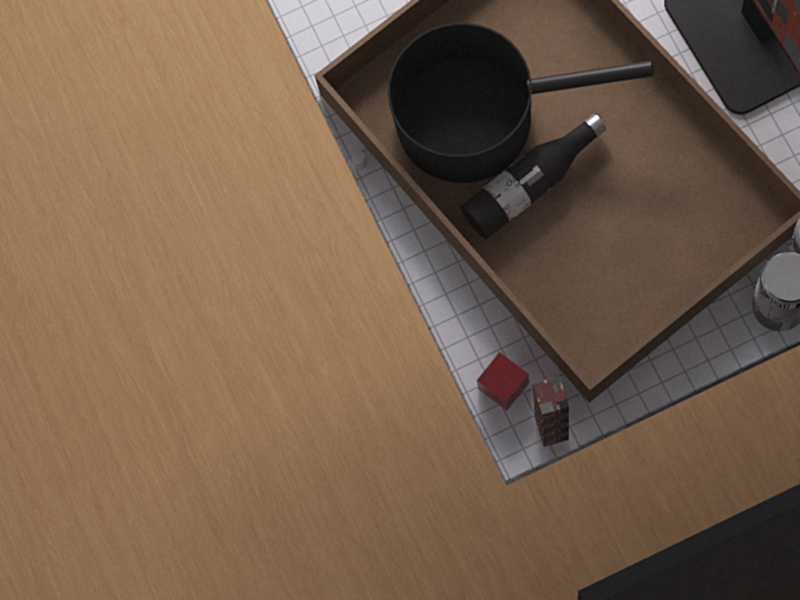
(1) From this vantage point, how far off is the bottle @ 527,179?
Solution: 280 centimeters
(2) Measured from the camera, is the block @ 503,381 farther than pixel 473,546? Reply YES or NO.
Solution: NO
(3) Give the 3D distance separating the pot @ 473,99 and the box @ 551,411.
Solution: 55 centimeters
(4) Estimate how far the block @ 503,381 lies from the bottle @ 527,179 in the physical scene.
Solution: 29 centimeters
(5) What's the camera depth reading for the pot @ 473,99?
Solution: 290 centimeters
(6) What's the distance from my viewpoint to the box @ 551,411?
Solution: 257 centimeters
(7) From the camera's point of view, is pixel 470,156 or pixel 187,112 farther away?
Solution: pixel 187,112
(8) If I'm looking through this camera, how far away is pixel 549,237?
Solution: 283 centimeters
